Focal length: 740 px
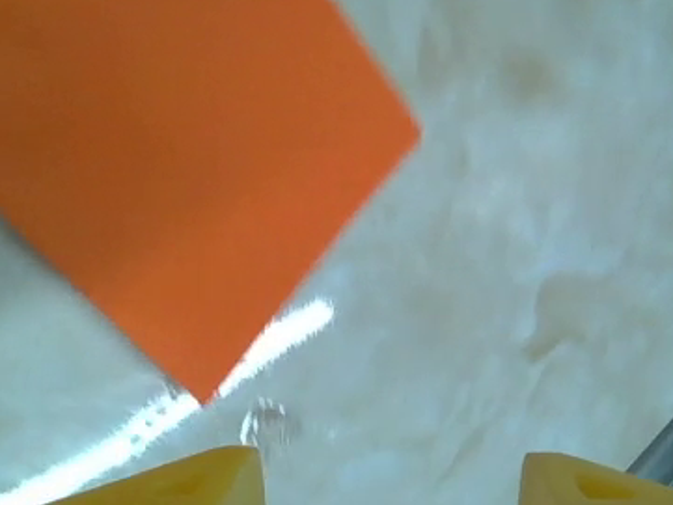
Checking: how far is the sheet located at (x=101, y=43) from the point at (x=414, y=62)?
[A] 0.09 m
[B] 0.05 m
[A] 0.09 m
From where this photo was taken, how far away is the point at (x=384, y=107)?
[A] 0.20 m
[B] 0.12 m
[A] 0.20 m
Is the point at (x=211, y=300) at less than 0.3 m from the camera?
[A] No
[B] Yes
[B] Yes
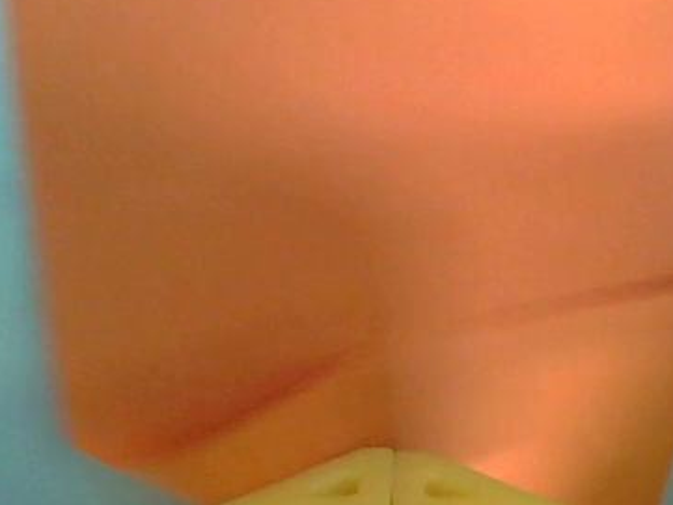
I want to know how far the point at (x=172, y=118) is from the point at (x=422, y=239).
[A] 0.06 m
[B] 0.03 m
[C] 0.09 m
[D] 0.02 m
[B] 0.03 m
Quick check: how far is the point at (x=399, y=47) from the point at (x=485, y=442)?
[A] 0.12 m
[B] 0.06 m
[B] 0.06 m
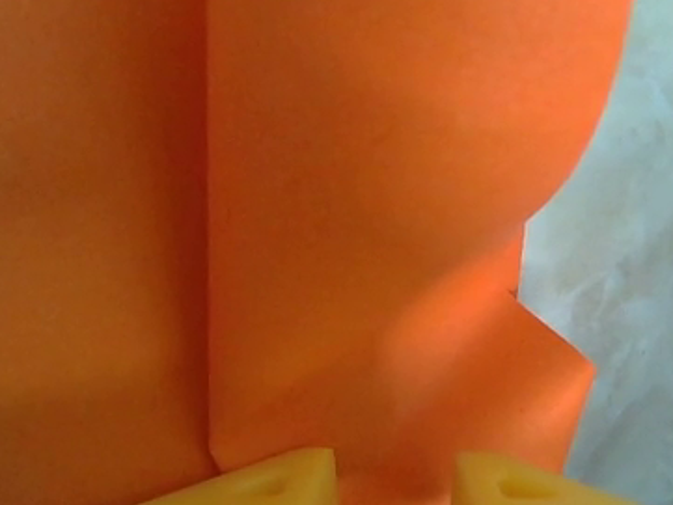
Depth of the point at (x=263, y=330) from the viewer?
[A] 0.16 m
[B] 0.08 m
[B] 0.08 m
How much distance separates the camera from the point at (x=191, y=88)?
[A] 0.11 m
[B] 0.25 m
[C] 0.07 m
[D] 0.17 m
[C] 0.07 m
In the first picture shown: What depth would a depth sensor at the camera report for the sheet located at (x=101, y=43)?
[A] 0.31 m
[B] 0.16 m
[B] 0.16 m
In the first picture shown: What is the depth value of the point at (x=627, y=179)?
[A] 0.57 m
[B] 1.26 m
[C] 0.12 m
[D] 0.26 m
[D] 0.26 m
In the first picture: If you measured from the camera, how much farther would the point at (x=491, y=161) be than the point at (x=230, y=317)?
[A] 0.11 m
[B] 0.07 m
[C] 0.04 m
[C] 0.04 m
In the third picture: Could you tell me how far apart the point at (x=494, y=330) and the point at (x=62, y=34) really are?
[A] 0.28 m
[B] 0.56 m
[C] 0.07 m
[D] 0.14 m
[C] 0.07 m
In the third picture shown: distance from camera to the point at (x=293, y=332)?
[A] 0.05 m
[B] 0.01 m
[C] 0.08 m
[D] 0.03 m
[C] 0.08 m
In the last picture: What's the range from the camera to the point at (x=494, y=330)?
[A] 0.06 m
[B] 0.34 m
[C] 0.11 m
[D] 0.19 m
[C] 0.11 m
